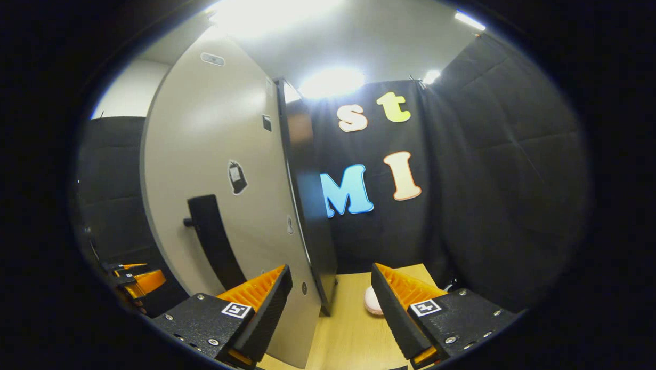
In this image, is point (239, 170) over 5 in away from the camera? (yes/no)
yes
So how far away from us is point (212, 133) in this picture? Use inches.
It's roughly 6.5 in from the lens.
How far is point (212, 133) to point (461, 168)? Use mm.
Roughly 958 mm.
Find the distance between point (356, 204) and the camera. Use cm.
The camera is 90.0 cm from point (356, 204).
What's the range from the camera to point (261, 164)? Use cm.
Looks like 29.0 cm.
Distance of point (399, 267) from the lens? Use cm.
Its depth is about 80.3 cm.
